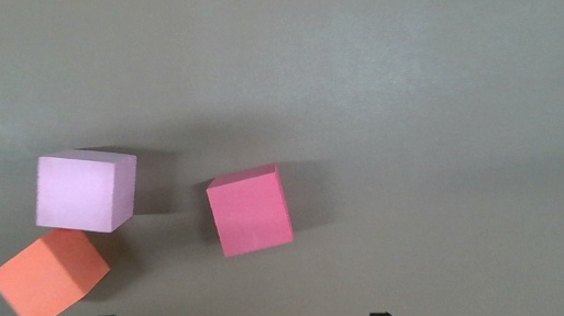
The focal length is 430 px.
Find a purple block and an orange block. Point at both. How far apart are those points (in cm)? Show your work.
Purple block: pixel (86, 185), depth ≈ 34.6 cm
Orange block: pixel (62, 267), depth ≈ 35.6 cm
Offset in the image plane ≈ 7.4 cm
Depth offset = 35.6 - 34.6 = 1.0 cm
Straight-line distance = √(offset in the image plane² + depth offset²) = √(7.4² + 1.0²) = 7.5 cm
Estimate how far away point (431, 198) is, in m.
0.41
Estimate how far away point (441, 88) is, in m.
0.39
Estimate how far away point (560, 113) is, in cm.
39.3
